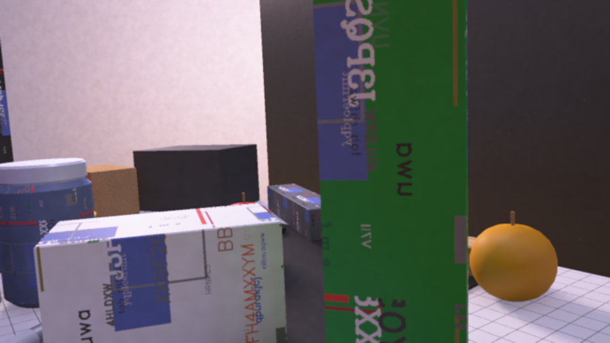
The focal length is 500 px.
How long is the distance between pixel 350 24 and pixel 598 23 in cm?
64.0

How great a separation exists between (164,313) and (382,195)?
14.1 cm

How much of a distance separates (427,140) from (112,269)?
17.8 centimetres

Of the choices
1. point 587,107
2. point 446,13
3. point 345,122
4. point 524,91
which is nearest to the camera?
point 446,13

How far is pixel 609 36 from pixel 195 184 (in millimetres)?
632

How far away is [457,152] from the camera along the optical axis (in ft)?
0.722

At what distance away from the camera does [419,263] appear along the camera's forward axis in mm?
231

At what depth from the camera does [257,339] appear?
295mm

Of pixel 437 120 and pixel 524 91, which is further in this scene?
pixel 524 91

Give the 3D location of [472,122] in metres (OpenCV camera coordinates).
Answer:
(0.301, -0.087, 0.892)

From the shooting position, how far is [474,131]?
89.1cm

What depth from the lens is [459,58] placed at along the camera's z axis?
0.705 ft

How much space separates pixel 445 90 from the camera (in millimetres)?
218

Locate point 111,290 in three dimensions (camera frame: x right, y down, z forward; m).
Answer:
(-0.104, 0.064, 0.268)

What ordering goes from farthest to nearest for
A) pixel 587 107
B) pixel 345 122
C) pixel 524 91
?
pixel 524 91, pixel 587 107, pixel 345 122

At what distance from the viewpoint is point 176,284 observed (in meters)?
0.278

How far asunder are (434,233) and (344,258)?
45mm

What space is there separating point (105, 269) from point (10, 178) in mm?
160

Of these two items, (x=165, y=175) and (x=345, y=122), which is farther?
(x=165, y=175)

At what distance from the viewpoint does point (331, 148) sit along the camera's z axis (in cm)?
23.8

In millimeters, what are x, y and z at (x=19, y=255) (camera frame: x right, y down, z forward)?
(-215, 63, 373)

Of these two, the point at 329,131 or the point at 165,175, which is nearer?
the point at 329,131

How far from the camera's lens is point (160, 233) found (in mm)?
274
